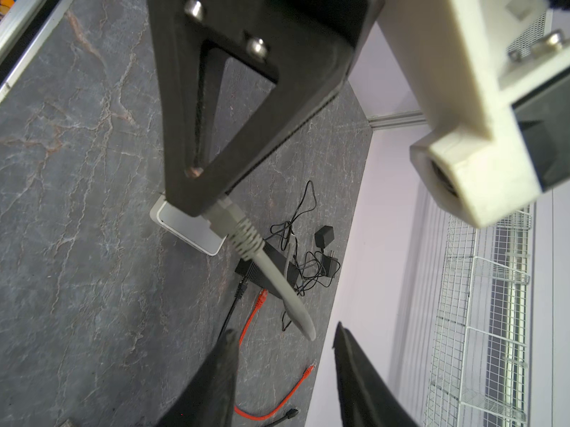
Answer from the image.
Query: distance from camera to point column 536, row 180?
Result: 0.071 metres.
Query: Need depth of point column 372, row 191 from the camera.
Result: About 0.772 metres.
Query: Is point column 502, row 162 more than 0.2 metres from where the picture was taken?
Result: No
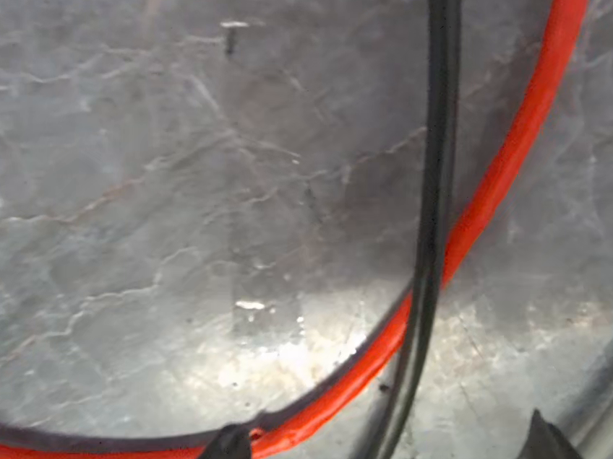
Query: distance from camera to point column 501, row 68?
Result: 0.096 metres.
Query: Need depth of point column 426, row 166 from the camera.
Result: About 0.107 metres.
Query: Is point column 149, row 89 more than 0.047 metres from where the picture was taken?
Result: Yes
